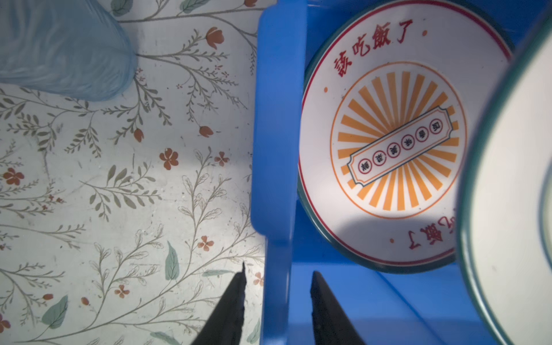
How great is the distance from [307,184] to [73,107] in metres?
0.205

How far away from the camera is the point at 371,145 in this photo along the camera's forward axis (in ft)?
0.530

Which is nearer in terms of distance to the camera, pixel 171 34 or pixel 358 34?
pixel 358 34

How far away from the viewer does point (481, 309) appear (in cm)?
7.0

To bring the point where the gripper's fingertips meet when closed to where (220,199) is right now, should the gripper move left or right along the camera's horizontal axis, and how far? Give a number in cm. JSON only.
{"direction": "left", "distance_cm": 5.1}

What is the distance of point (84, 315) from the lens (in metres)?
0.181

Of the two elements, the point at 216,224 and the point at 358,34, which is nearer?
the point at 358,34

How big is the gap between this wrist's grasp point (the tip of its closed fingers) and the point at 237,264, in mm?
105

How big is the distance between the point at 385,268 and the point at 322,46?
168mm

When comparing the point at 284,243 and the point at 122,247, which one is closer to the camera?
the point at 284,243

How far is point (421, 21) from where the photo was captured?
5.56 inches

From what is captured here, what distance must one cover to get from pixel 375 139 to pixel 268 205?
0.398ft

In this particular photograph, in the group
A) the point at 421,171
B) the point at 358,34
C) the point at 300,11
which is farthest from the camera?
the point at 421,171

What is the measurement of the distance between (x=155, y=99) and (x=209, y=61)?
0.184 feet

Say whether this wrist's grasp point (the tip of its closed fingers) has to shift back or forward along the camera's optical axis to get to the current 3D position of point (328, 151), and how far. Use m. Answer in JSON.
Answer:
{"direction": "forward", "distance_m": 0.058}

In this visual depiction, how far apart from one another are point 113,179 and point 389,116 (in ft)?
0.799

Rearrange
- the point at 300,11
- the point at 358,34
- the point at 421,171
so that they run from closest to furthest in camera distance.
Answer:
the point at 300,11 < the point at 358,34 < the point at 421,171

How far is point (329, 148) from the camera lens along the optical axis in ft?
0.497

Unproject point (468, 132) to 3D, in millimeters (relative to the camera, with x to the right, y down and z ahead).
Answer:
(157, -31, 158)

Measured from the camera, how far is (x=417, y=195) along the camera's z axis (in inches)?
6.40

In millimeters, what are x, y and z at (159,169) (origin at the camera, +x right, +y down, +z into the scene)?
(-105, -3, 174)

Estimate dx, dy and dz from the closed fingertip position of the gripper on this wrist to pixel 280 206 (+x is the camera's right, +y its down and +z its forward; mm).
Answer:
(2, -37, -10)

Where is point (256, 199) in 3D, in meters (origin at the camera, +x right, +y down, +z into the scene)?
(-0.009, 0.011, 0.084)

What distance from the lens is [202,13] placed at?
165mm

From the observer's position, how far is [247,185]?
18.1 cm

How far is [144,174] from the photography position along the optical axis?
0.568ft

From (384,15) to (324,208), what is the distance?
137mm
